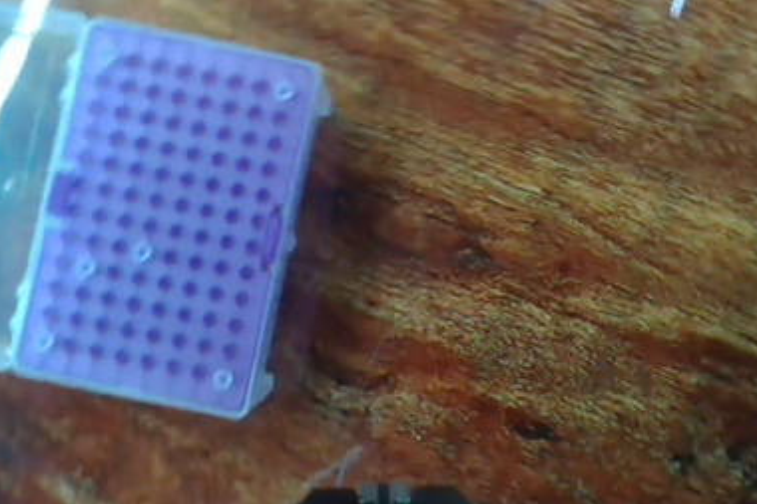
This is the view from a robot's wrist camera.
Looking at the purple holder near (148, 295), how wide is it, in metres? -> 0.086 metres
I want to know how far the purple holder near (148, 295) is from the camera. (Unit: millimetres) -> 304 millimetres
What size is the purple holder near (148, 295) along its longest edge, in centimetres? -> 12.3 centimetres
